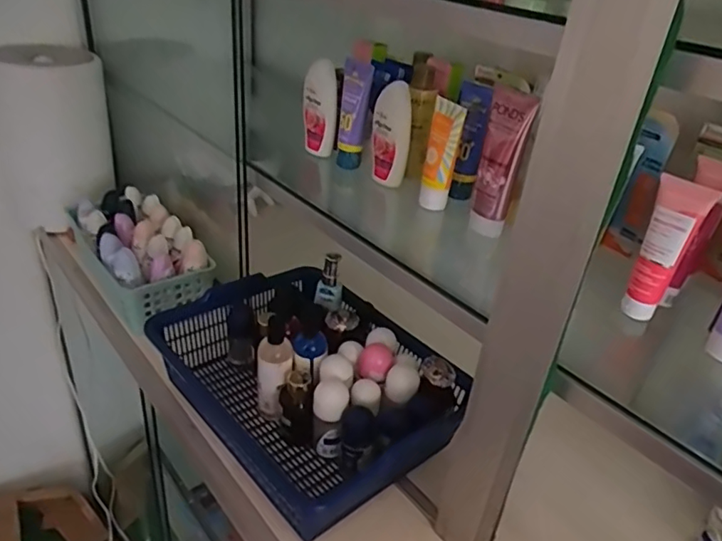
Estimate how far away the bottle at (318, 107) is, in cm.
76.4
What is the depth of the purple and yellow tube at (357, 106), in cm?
73.7
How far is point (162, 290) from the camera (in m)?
0.818
